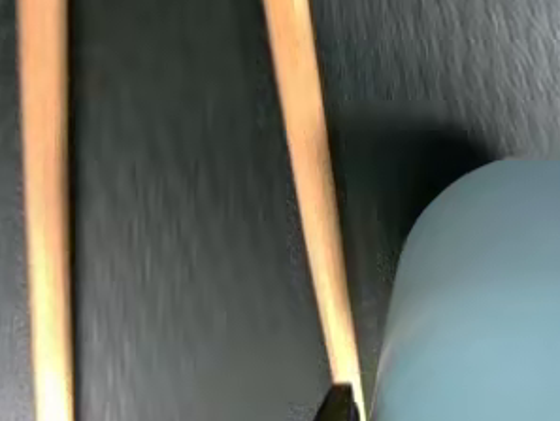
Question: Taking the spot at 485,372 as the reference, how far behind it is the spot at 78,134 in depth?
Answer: 5 centimetres

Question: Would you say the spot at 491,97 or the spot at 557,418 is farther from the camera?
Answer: the spot at 491,97

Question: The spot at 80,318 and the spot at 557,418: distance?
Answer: 10 centimetres

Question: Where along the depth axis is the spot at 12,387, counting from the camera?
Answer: 13 centimetres

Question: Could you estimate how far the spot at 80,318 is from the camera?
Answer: 13 centimetres

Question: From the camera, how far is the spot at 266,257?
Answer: 13 centimetres

